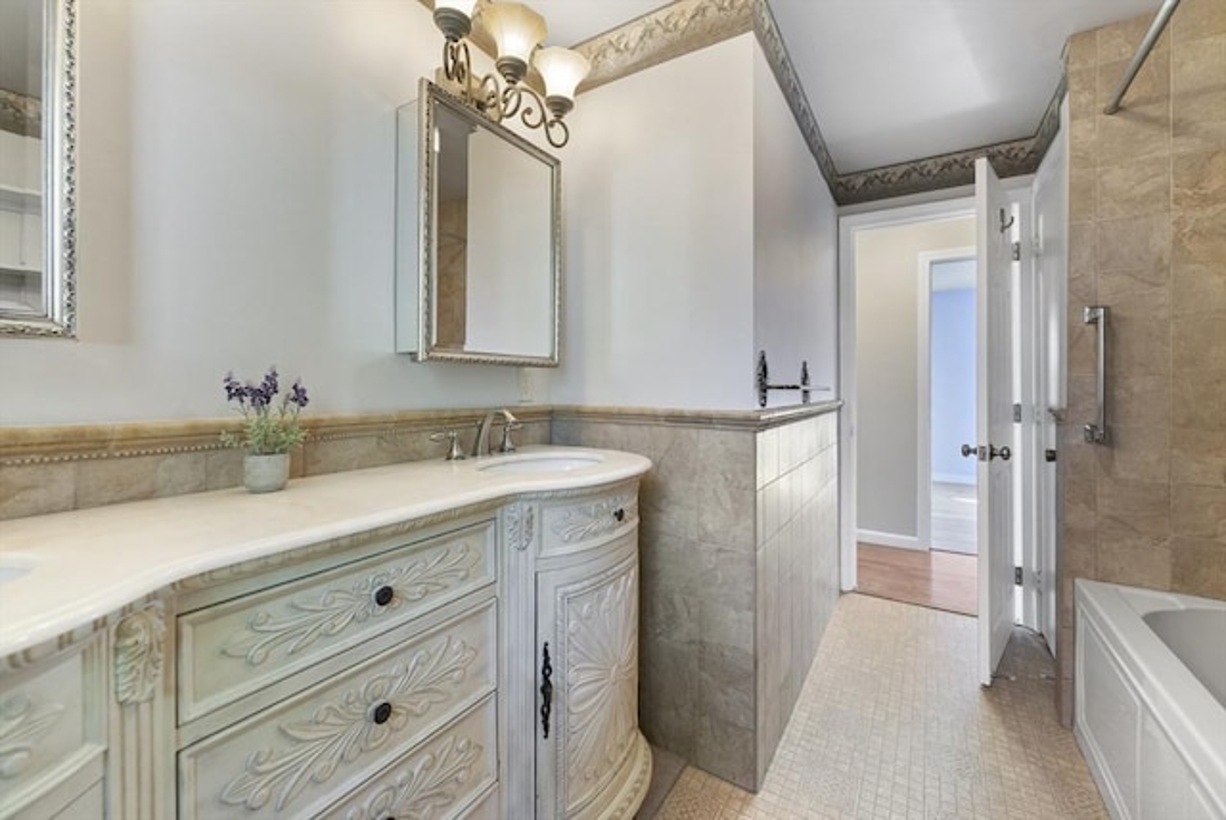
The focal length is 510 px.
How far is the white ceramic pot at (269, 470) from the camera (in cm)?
101.6
